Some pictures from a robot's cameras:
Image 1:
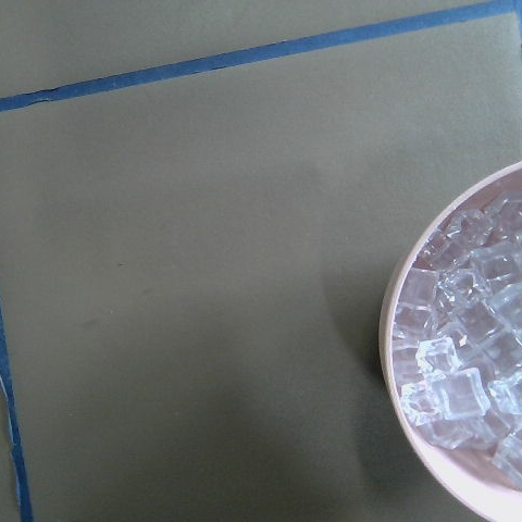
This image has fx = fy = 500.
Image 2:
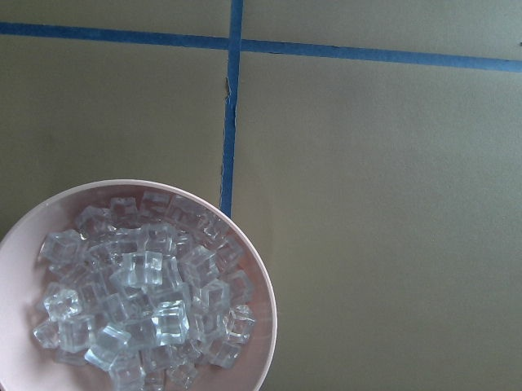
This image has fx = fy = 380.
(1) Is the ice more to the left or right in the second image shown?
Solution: left
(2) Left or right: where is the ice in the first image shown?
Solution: right
